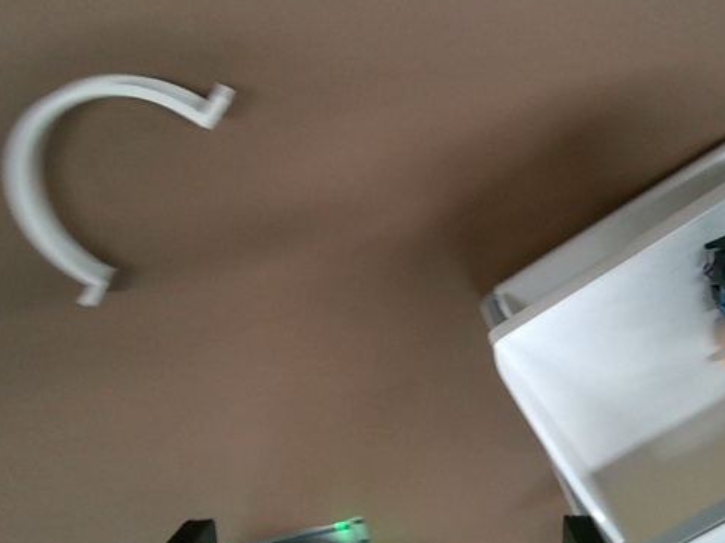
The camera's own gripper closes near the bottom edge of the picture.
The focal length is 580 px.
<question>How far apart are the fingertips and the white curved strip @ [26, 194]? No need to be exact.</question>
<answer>38cm</answer>
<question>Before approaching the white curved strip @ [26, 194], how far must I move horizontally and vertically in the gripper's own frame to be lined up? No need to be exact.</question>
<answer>left by 27cm, up by 12cm</answer>
